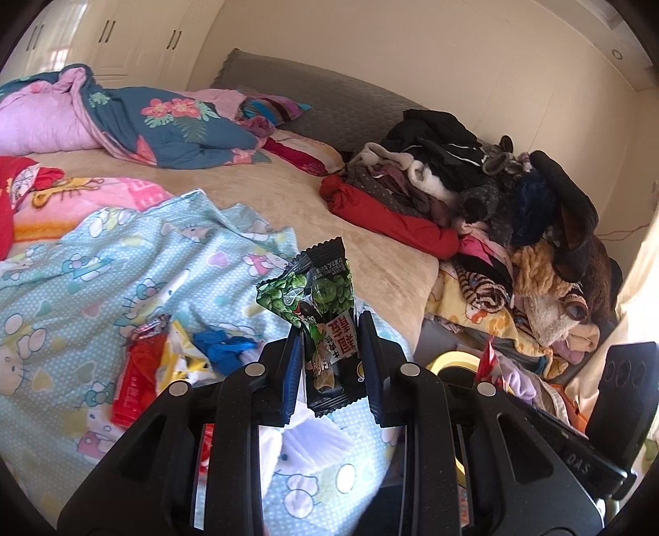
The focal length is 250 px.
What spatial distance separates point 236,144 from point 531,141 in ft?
5.73

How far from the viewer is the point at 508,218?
740mm

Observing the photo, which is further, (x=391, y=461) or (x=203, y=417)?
(x=391, y=461)

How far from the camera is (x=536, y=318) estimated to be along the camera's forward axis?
689 mm

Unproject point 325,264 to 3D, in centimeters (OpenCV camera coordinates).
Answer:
(-0.2, 0.1, 11.8)

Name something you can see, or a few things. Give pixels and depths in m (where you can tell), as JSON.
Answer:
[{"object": "blue cartoon sheet", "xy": [82, 289]}, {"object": "floral quilt", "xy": [164, 124], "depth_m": 0.592}]

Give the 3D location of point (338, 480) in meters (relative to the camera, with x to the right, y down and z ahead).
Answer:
(0.009, 0.223, 0.187)

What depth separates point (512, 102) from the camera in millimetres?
1082

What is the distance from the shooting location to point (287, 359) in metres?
0.09

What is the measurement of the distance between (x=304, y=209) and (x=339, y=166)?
0.69 metres

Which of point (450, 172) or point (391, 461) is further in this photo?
point (450, 172)

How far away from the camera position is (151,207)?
1.336ft

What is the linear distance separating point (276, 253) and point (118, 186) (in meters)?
0.37

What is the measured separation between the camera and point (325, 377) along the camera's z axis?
10.5cm

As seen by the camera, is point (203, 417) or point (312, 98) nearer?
point (203, 417)

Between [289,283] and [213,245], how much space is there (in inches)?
12.37

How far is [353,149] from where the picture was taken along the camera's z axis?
1393mm

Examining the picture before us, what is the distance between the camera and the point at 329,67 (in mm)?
1469
